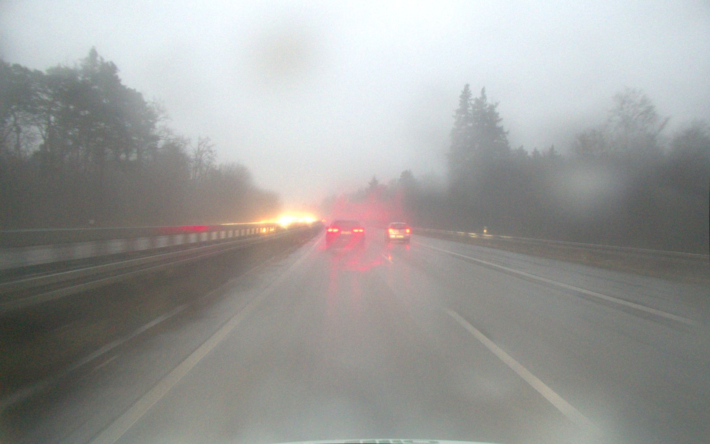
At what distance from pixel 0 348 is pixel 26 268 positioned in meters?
1.18

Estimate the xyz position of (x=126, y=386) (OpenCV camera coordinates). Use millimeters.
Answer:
(-2139, 1458, 5443)

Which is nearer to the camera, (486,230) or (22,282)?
(22,282)

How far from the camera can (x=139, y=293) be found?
10.6 metres

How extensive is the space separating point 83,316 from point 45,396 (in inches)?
125

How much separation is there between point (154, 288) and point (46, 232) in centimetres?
353

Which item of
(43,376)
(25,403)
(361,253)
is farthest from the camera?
(361,253)

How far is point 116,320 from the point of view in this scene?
7.71 m

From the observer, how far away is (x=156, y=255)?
12.5m

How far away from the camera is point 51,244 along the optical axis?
772 cm

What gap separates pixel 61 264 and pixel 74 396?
3782 mm

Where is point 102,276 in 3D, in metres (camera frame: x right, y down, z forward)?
(-3.76, 0.80, 8.70)

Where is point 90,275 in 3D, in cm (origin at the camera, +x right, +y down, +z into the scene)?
(-377, 75, 833)

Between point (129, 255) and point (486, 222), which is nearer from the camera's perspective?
point (129, 255)

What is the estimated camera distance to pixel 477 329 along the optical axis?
28.5ft

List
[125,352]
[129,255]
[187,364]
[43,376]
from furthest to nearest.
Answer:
[129,255]
[125,352]
[187,364]
[43,376]

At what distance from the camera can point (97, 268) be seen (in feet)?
31.3

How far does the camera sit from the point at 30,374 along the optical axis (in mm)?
5174

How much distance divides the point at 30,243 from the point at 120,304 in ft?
7.08

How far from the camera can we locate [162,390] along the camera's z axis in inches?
216

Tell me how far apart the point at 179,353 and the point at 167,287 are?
16.9 ft

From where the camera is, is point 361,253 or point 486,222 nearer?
point 361,253

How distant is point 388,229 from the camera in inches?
1636
